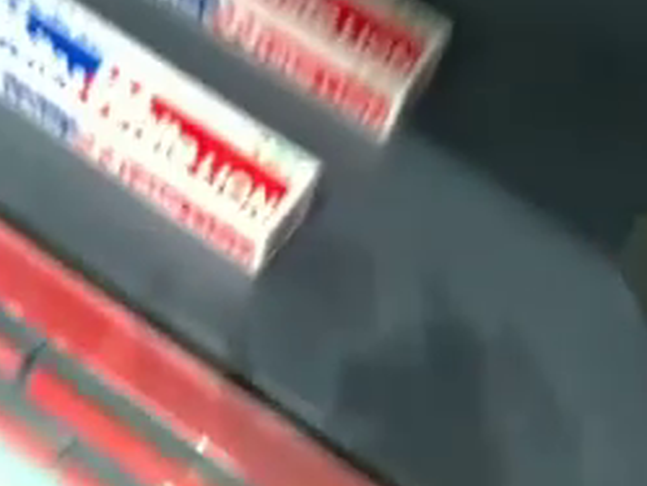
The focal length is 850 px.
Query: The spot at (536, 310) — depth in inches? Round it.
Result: About 14 inches.
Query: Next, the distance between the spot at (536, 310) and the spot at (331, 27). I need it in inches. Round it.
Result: About 6 inches.
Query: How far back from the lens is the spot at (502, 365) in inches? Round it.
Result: About 14 inches.
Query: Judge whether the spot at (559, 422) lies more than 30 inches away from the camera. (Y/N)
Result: N.
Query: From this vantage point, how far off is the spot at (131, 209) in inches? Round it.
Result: About 14 inches.
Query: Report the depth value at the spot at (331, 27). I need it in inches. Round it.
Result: About 14 inches.
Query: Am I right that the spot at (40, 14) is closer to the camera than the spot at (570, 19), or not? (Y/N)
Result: Y.
